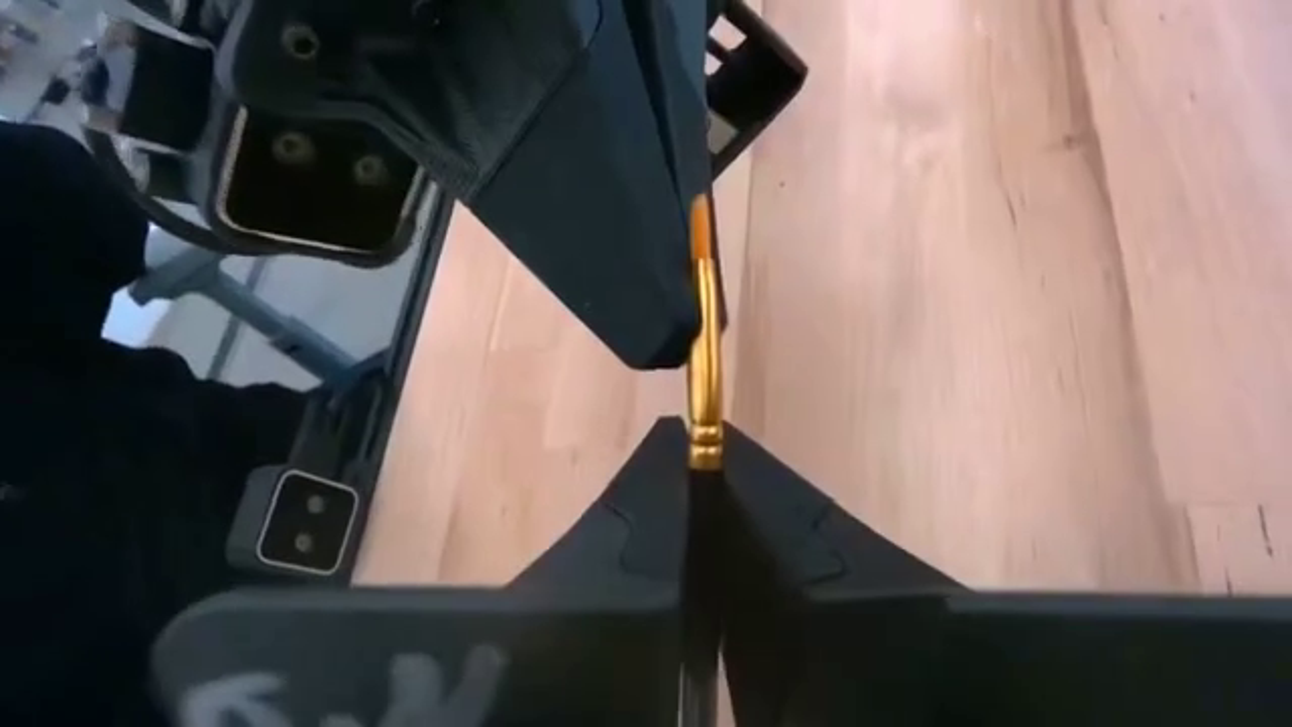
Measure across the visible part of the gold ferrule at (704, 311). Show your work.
Actual span ~ 3.9 cm
Edge pixels: (704, 192), (704, 471)
Apparent span = 471 - 192 = 279 px
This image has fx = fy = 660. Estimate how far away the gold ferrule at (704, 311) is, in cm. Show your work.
Depth = focal length * actual span / apparent span = 660 * 3.9 / 279 = 9.2 cm
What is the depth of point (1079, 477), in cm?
20.5
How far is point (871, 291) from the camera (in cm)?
26.2
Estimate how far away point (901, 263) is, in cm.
26.1
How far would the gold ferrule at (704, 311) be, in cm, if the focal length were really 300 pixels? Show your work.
Depth = focal length * actual span / apparent span = 300 * 3.9 / 279 = 4.2 cm
